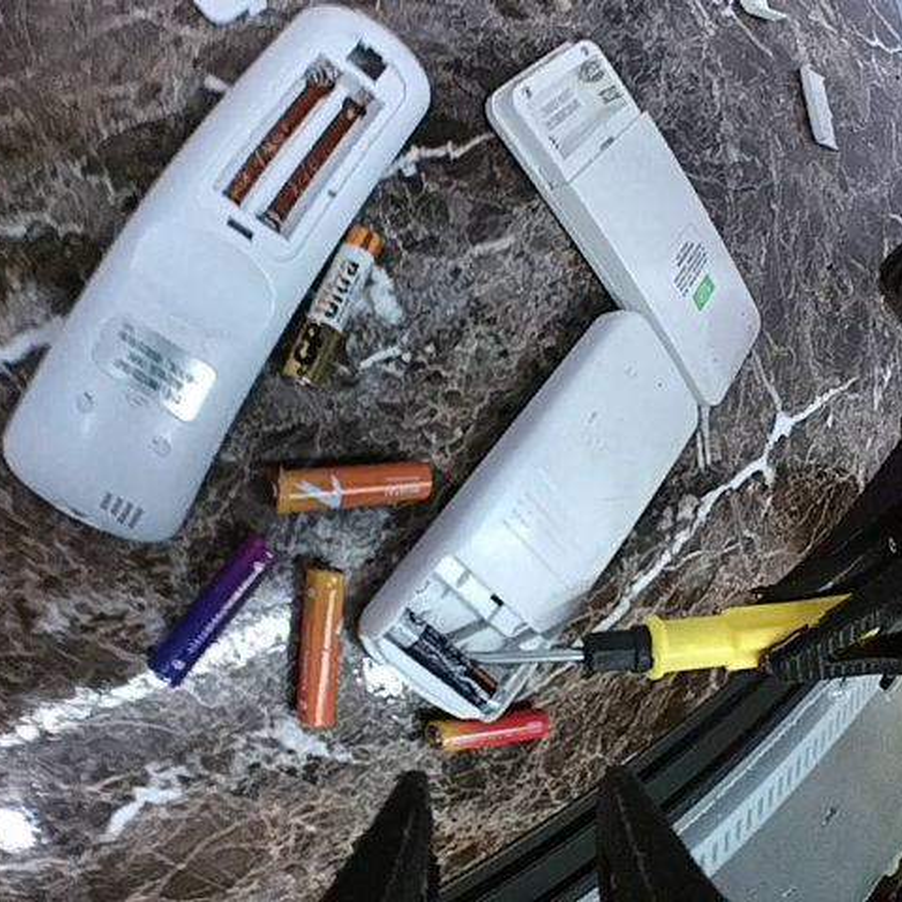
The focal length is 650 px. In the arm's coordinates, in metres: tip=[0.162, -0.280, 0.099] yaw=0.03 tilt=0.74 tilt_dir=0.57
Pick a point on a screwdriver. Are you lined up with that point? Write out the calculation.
Screwdriver: at (730, 639)
Spot straight below the gripper: (325, 652)
Error right in the image ≈ 0.101 m
Error up in the image ≈ -0.007 m (as if seen from straight overhead; perspective puts the point's pixel above the landing spot)
Image right, in the arm's axes = (cos(yaw), sin(yaw)) = (cos(0.03), sin(0.03)) = (1.000, 0.030)
Image up, in the arm's axes = (-sin(yaw), cos(yaw)) = (-0.030, 1.000)
Move = error right × image right + error up × image up = 0.101 × (1.000, 0.030) + (-0.007) × (-0.030, 1.000) = (0.101, -0.004) m
Target = tip + move = (0.162, -0.280) + (0.101, -0.004) = (0.263, -0.284) m
Distance to move = √(0.101² + (-0.004)²) = 0.101 m
Lined up (within 0.02 m)? 0.101 ≥ 0.02, so no
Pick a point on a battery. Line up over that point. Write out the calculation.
Battery: at (252, 559)
Spot straight below the gripper: (325, 652)
Error right in the image ≈ -0.017 m
Error up in the image ≈ 0.028 m
Image right, in the arm's axes = (cos(yaw), sin(yaw)) = (cos(0.03), sin(0.03)) = (1.000, 0.030)
Image up, in the arm's axes = (-sin(yaw), cos(yaw)) = (-0.030, 1.000)
Move = error right × image right + error up × image up = -0.017 × (1.000, 0.030) + 0.028 × (-0.030, 1.000) = (-0.018, 0.027) m
Target = tip + move = (0.162, -0.280) + (-0.018, 0.027) = (0.144, -0.253) m
Distance to move = √((-0.018)² + 0.027²) = 0.032 m
Lined up already (within 0.02 m)? 0.032 ≥ 0.02, so no
